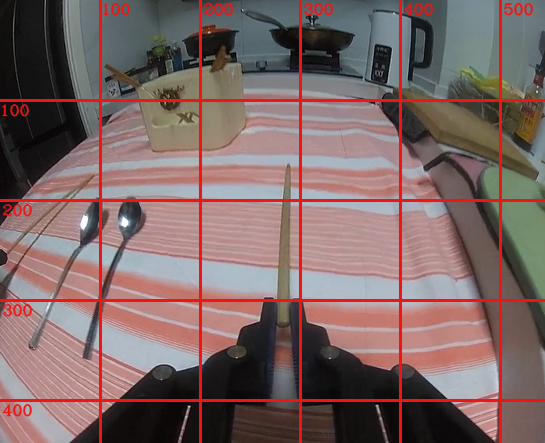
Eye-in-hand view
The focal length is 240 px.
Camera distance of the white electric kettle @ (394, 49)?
470 millimeters.
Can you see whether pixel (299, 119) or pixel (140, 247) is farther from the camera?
Pixel (299, 119).
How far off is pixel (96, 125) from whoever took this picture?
747 millimeters.
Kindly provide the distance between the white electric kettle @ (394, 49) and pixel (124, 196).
707 millimeters.
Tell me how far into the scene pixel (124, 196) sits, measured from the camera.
290 millimeters.
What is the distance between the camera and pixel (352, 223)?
228 millimeters.
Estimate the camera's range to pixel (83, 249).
220 millimeters.
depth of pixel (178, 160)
352 millimeters.
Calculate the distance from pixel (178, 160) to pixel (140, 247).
180 millimeters.
